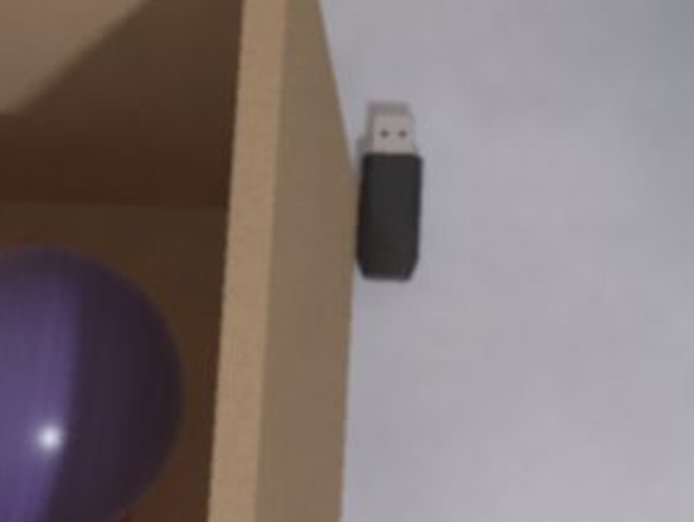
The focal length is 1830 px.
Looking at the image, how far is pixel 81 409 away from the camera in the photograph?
0.378 metres

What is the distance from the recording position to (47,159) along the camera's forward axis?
0.495 metres

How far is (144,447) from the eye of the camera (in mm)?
390

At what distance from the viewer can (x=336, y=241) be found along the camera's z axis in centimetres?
46.1

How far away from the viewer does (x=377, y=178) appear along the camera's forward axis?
0.531m

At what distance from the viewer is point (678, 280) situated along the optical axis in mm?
529

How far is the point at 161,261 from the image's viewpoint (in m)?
0.536

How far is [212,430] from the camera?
0.524 m
